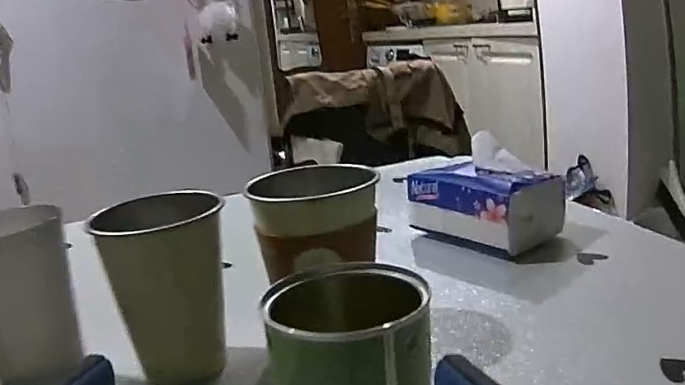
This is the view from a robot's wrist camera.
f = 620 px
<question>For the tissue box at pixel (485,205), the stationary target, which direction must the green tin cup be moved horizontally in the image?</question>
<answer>right</answer>
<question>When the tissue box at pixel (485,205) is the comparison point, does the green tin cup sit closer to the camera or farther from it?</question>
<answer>closer</answer>
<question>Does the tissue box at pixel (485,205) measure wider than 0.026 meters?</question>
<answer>yep</answer>
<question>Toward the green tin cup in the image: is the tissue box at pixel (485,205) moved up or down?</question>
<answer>down</answer>
